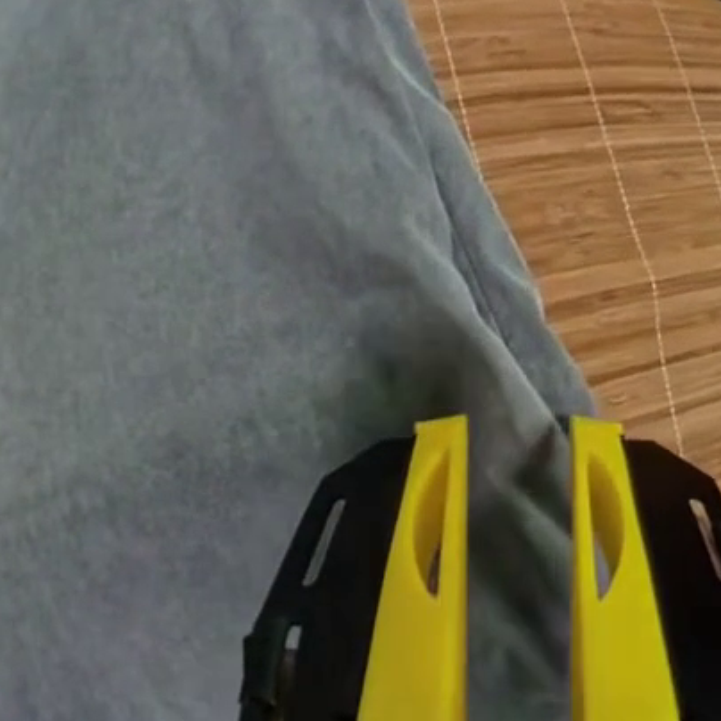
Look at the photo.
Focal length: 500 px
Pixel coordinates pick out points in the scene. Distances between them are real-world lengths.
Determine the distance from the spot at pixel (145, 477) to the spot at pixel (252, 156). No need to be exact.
122 millimetres
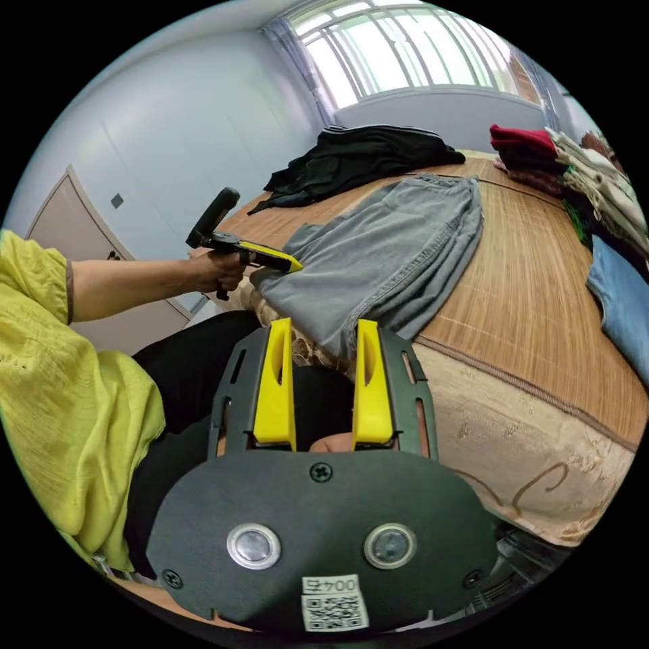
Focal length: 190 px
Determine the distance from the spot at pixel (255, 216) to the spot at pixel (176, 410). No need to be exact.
845 millimetres
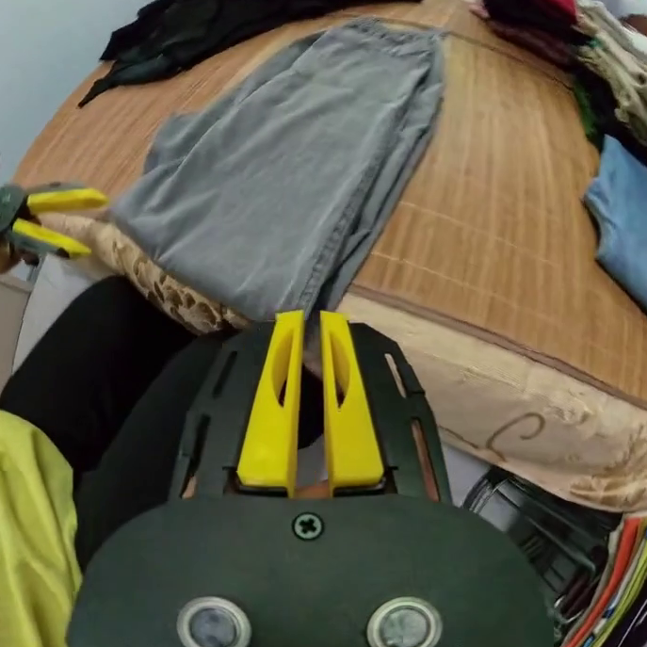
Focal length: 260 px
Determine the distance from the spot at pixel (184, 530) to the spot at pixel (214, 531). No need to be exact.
7 millimetres
